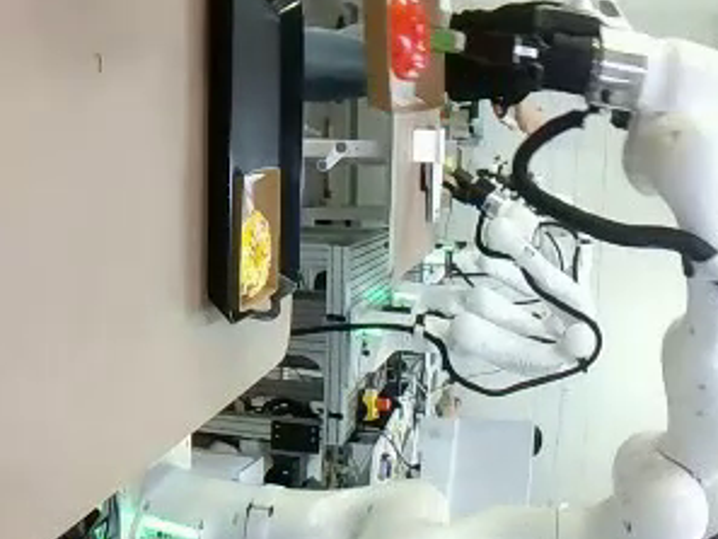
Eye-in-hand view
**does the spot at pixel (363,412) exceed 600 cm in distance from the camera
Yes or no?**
No.

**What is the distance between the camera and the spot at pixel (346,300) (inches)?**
About 103.9 in.

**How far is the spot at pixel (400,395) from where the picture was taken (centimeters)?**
About 300.1 cm.

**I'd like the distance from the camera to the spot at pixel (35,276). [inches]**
About 22.0 in.

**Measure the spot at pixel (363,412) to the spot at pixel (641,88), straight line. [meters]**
About 2.047 m.

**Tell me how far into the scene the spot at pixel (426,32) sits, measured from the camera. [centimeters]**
About 83.6 cm.

